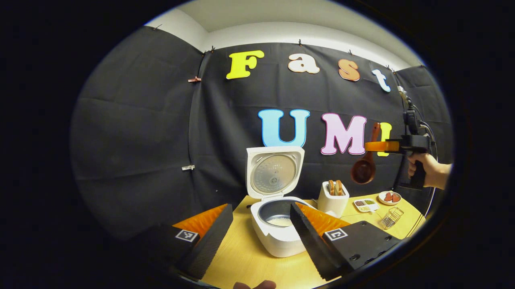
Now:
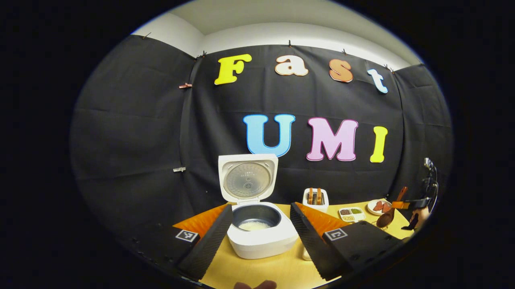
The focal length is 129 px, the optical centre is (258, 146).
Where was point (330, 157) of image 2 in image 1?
[342, 151]
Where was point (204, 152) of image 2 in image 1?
[215, 148]
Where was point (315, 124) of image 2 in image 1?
[328, 119]
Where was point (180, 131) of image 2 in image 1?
[188, 126]
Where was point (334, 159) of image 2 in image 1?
[346, 153]
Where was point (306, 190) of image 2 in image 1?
[324, 183]
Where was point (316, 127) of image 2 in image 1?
[330, 122]
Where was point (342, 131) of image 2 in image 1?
[353, 127]
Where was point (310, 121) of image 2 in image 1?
[324, 116]
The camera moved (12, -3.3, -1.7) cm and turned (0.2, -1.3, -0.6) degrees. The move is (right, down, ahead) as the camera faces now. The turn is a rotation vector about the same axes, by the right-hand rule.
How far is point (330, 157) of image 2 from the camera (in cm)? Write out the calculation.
In image 1: (342, 151)
Lens distortion: too large to triangulate
Depth ≈ 73.4 cm
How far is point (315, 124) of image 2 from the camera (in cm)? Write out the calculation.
In image 1: (328, 119)
Lens distortion: too large to triangulate
Depth ≈ 74.5 cm
